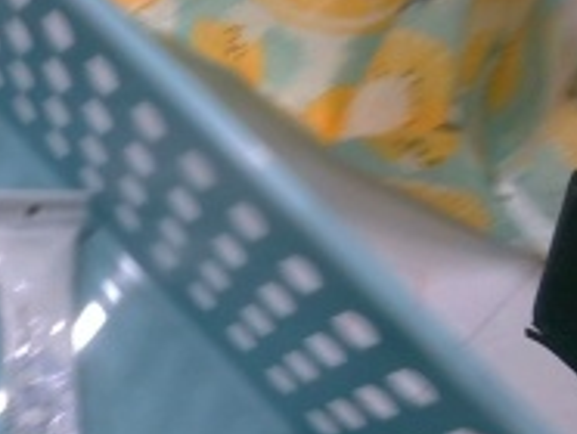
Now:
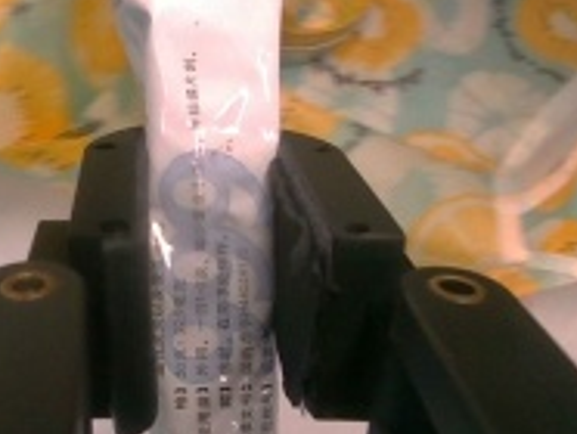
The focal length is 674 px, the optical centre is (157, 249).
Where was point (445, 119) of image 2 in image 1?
out of view
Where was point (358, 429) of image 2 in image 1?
out of view
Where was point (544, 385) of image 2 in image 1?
on the gripper
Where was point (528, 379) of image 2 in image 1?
on the gripper
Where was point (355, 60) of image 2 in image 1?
out of view
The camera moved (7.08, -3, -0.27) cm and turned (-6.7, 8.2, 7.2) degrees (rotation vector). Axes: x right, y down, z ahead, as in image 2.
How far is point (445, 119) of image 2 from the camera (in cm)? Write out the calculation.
In image 1: out of view, so can't triangulate
Depth ≈ 26.1 cm
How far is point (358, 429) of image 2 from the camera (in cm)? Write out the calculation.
In image 1: out of view, so can't triangulate
Depth ≈ 22.4 cm
